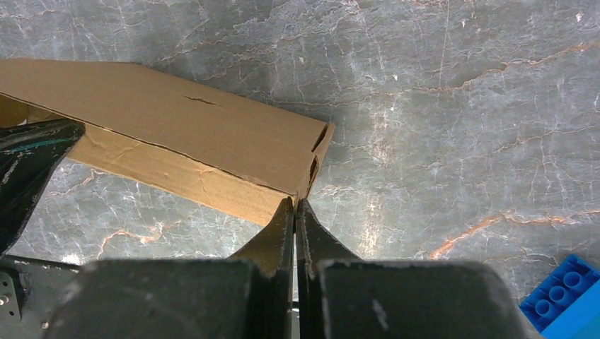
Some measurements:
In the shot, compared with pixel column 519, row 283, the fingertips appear higher.
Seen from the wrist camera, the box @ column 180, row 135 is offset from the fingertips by 6.0 centimeters to the left.
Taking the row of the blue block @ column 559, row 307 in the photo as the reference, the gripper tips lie above it.
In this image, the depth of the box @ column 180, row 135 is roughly 15.9 centimeters.
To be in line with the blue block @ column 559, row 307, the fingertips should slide 20.9 centimeters to the right.
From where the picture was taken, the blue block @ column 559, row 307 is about 24.2 centimeters away.
